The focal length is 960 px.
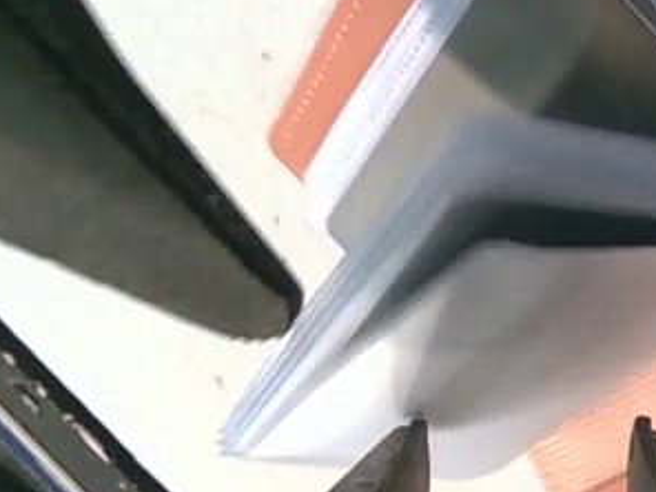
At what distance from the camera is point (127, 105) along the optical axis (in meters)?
0.121

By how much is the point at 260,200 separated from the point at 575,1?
0.345ft

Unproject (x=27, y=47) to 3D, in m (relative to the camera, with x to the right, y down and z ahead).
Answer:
(-0.031, -0.021, 0.115)

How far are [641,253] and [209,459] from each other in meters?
0.231

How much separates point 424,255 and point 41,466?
35.6 cm

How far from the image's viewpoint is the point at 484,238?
0.350 ft

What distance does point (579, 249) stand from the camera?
109mm

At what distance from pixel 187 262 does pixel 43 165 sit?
2.1 centimetres

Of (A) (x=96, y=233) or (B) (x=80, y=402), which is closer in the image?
(A) (x=96, y=233)

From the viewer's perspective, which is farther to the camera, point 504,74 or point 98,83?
point 504,74

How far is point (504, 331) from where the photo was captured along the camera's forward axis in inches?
4.93

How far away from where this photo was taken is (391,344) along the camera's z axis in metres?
0.127

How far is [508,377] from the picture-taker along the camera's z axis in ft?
0.453

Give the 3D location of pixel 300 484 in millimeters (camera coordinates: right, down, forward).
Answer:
(-8, 71, 288)

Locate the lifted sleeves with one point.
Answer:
(524, 433)

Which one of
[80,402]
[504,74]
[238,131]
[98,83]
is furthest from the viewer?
[80,402]

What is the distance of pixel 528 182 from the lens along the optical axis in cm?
10.3

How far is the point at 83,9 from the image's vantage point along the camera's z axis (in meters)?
0.120
